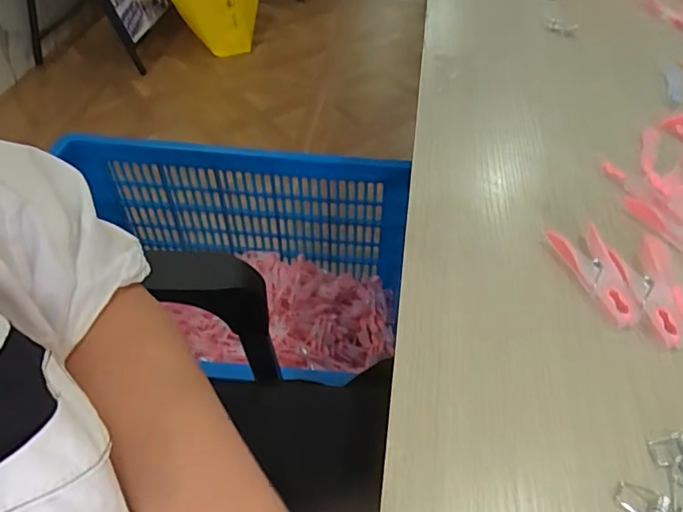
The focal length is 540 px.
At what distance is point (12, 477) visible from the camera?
19.1 cm

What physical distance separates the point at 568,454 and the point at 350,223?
2.764 ft

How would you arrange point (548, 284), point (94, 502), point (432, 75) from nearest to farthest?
1. point (94, 502)
2. point (548, 284)
3. point (432, 75)

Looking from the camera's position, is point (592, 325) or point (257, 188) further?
point (257, 188)

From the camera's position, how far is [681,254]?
1.182ft

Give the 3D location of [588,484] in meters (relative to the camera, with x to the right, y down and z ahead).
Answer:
(0.122, 0.113, 0.259)

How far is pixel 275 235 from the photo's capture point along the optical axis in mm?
1144

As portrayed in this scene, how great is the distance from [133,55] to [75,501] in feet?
6.744

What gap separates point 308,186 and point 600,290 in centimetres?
74.5

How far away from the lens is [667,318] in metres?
0.317

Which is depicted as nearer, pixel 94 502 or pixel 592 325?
pixel 94 502

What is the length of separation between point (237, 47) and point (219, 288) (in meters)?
1.941

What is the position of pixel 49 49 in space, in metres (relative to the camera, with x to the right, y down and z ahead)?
(-1.105, -0.785, 2.117)

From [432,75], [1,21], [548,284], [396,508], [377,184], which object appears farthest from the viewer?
[1,21]

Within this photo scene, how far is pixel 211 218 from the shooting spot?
1.130 metres

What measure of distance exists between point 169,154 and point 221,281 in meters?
0.603

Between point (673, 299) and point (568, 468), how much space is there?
13.7 centimetres

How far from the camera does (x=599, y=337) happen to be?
31.9 cm

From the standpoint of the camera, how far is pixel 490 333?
1.061 ft

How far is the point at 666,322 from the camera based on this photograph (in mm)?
316

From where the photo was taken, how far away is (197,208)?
1119mm

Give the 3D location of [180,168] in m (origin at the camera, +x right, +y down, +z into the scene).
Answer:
(-0.308, -0.167, 1.055)

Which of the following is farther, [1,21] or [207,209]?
[1,21]
